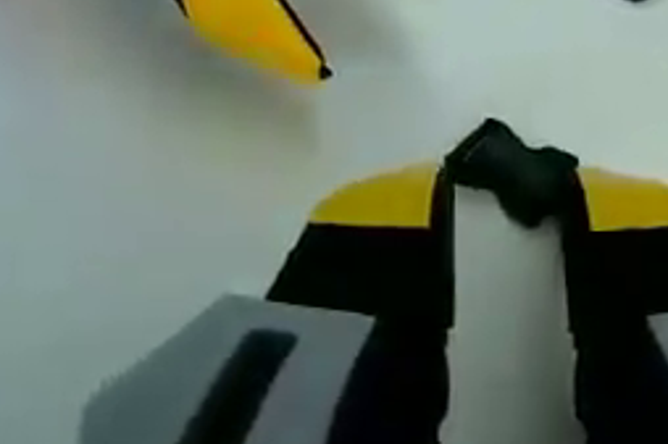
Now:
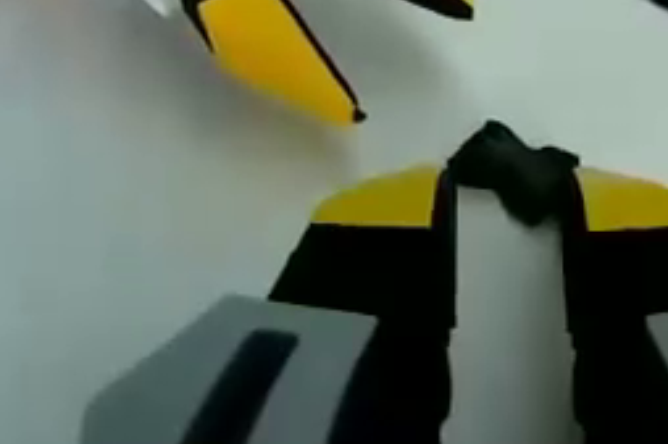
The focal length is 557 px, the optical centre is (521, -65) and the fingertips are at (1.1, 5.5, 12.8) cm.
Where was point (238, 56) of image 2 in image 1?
[211, 19]
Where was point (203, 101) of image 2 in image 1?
[185, 77]
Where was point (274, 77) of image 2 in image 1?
[247, 40]
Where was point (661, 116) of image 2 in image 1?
[623, 102]
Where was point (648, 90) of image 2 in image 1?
[610, 76]
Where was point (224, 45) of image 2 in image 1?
[198, 10]
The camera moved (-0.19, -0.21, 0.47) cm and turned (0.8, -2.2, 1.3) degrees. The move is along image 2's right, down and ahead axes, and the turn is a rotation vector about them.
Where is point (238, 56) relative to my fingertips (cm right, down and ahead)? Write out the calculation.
Match in image 1: (211, 19)
Lens distortion: too large to triangulate
Estimated depth ≈ 13.7 cm
Right of the camera ≈ -7.8 cm
Down from the camera ≈ 3.3 cm
Offset = (right, down, depth) − fingertips = (-7.8, 3.3, 13.7) − (1.1, 5.5, 12.8) = (-8.9, -2.2, 0.9) cm
Between the fingers? no
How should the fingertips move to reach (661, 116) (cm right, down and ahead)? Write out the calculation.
Match in image 1: (623, 102)
Lens distortion: large, but it has little effect on this depth
With the camera's turn undone = (623, 102) rotated by (-0.8, 2.2, -1.3) degrees = (650, 109)
Parallax in x = 650 − 661 = -11 px
Pixels from centre = 650 − 521 = 129 px
Depth = (focal length × move right − pixels from centre × move ahead) ÷ parallax = (557 × (-0.19) − 129 × 0.47) ÷ (-11) = (-105.83 − 60.63) ÷ (-11) = -166.46 ÷ (-11) = 15.1 cm
Right of the camera ≈ 4.1 cm
Down from the camera ≈ 5.3 cm
Offset = (right, down, depth) − fingertips = (4.1, 5.3, 15.1) − (1.1, 5.5, 12.8) = (3.0, -0.2, 2.3) cm
Between the fingers? no
